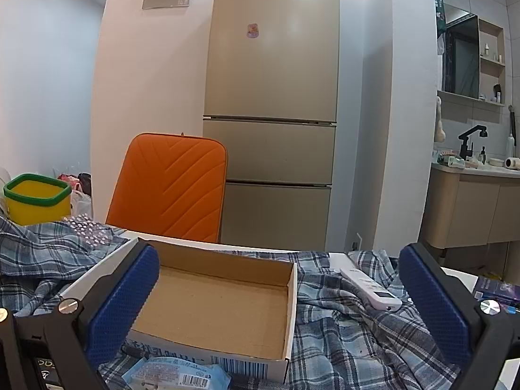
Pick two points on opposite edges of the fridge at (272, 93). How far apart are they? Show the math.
True size ≈ 51.1 cm
Opposite edges: (206, 90), (336, 97)
Size in pixels = √((336 - 206)² + (97 - 90)²) = 130 px
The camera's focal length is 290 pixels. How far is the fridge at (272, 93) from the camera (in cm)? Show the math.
Distance = focal length · true size / size in pixels = 290 · 51.1 / 130 = 114.0 cm
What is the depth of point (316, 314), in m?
0.307
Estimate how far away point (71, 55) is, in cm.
248.7
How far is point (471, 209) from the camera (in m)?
1.220
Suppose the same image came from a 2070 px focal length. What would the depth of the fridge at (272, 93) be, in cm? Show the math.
Distance = focal length · true size / size in pixels = 2070 · 51.1 / 130 = 813.7 cm
